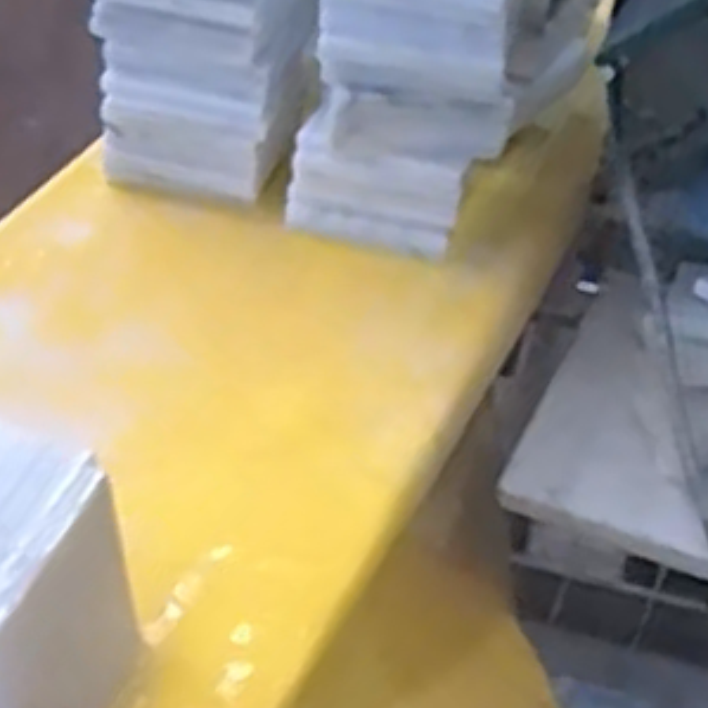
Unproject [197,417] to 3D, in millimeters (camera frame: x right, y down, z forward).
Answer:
(-82, 33, 722)

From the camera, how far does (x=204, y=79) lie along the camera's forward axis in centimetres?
84.9

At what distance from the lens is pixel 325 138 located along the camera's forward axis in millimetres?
828

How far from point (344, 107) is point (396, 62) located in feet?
0.132

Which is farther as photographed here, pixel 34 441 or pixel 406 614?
pixel 406 614

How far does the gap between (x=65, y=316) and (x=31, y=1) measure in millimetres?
960

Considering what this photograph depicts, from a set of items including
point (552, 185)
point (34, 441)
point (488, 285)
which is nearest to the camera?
point (34, 441)

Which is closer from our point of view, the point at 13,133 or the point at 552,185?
the point at 552,185

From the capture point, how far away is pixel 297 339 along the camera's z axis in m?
0.794

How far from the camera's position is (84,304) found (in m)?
0.799

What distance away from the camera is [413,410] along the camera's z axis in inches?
29.50

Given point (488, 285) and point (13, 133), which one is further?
point (13, 133)

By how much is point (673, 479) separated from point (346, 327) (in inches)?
8.33

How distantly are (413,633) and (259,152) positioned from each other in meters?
0.310

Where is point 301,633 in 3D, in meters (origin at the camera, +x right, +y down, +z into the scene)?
(-0.023, 0.124, 0.609)

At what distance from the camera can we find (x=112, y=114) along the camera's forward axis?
2.861 ft

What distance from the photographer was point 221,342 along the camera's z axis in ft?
2.581

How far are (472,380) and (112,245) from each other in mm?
243

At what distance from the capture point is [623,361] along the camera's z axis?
2.977 feet

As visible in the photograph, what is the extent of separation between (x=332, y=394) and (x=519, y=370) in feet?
1.177

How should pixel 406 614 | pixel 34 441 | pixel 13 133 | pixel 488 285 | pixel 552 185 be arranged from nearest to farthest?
pixel 34 441 < pixel 406 614 < pixel 488 285 < pixel 552 185 < pixel 13 133

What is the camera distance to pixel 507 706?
0.762m

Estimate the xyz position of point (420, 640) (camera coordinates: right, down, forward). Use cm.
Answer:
(3.7, 15.7, 75.6)
